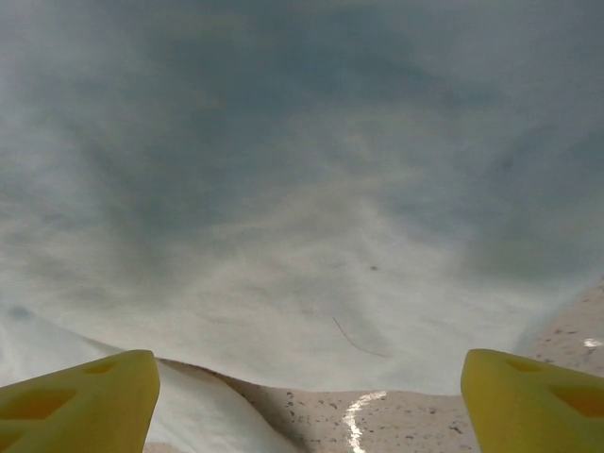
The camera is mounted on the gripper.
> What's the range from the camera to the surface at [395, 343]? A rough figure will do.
About 0.15 m
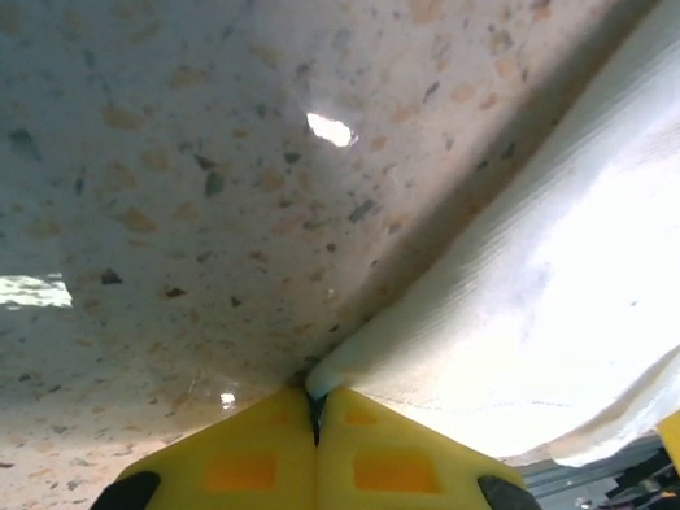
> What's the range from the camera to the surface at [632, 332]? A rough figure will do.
About 0.14 m
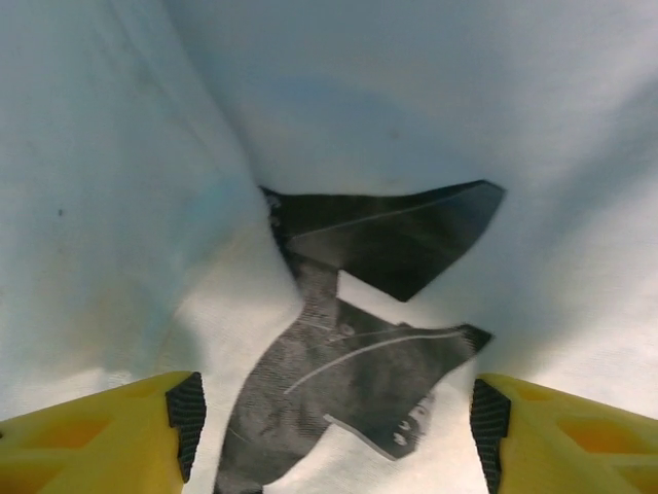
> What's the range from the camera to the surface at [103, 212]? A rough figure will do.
About 0.09 m
